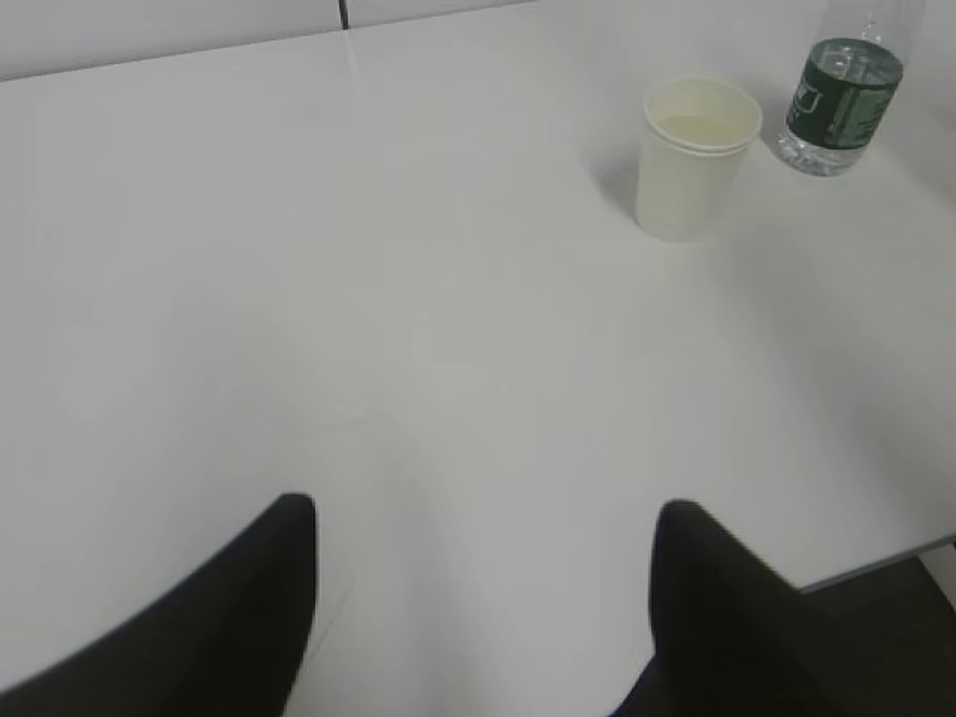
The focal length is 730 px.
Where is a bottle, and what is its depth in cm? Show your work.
Location: (840, 93)
Edges: (805, 65), (892, 97)
Size in pixels = √((892 − 805)² + (97 − 65)²) = 93 px
Physical size ≈ 5.8 cm
Distance from the camera = focal length × physical size / size in pixels = 730 × 5.8 / 93 = 45.5 cm
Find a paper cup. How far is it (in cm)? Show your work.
Location: (695, 154)
Edges: (688, 239), (706, 80)
Size in pixels = √((706 − 688)² + (239 − 80)²) = 160 px
Physical size ≈ 10.1 cm
Distance from the camera = focal length × physical size / size in pixels = 730 × 10.1 / 160 = 46.1 cm
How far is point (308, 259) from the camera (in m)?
0.475
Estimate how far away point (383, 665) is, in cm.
31.8
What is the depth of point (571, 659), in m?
0.319
